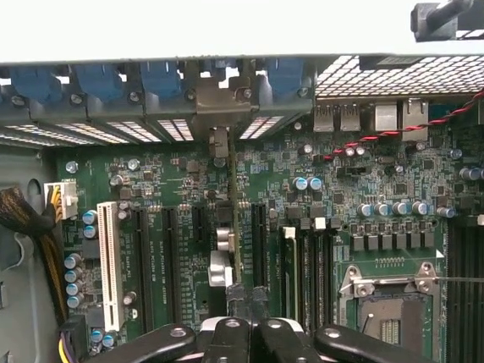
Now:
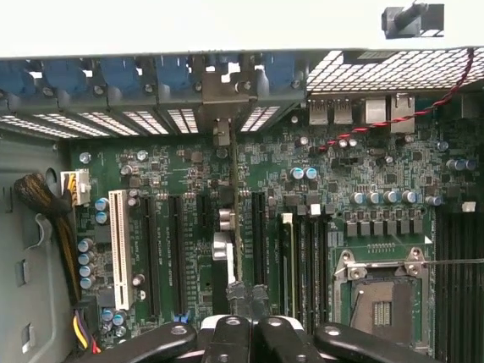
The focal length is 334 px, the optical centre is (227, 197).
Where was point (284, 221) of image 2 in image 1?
[287, 236]
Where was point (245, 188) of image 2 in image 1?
[245, 199]
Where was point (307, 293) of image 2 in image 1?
[311, 311]
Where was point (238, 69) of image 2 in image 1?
[237, 74]
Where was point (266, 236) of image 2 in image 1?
[267, 250]
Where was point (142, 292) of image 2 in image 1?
[134, 310]
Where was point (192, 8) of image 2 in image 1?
[181, 3]
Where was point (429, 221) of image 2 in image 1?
[441, 234]
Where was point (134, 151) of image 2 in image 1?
[124, 160]
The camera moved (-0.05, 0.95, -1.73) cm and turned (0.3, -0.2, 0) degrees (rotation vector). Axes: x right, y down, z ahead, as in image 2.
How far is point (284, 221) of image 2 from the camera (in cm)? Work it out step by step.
Match in image 1: (287, 236)
Lens distortion: small
Without the rotation = (287, 236) rotated by (-0.3, 0.2, 0) degrees = (288, 238)
Disparity in y = 238 - 221 = 17 px
Pixels from centre = 238 - 197 = 41 px
Depth = (focal length · move down - pixels from centre · move ahead) / disparity = (334 · 0.95 - 41 · (-1.73)) / 17 = (317.3 - (-70.93)) / 17 = 388.23 / 17 = 22.8 cm
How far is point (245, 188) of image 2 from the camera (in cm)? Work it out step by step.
Match in image 1: (245, 199)
Lens distortion: small
Without the rotation = (245, 199) rotated by (-0.3, 0.2, 0) degrees = (246, 201)
Disparity in y = 201 - 188 = 13 px
Pixels from centre = 201 - 197 = 4 px
Depth = (focal length · move down - pixels from centre · move ahead) / disparity = (334 · 0.95 - 4 · (-1.73)) / 13 = (317.3 - (-6.92)) / 13 = 324.22 / 13 = 24.9 cm
